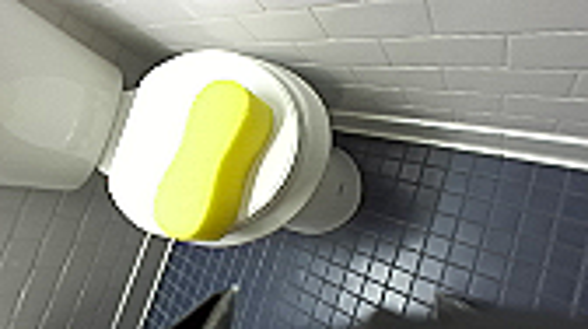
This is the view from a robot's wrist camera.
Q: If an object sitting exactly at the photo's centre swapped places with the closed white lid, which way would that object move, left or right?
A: left
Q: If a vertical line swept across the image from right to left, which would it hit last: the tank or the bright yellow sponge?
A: the tank
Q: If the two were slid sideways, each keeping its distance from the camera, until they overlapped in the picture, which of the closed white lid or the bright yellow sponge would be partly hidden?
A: the closed white lid
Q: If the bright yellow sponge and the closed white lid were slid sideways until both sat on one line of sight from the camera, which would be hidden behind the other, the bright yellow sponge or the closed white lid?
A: the closed white lid
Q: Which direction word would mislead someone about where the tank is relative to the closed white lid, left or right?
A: right
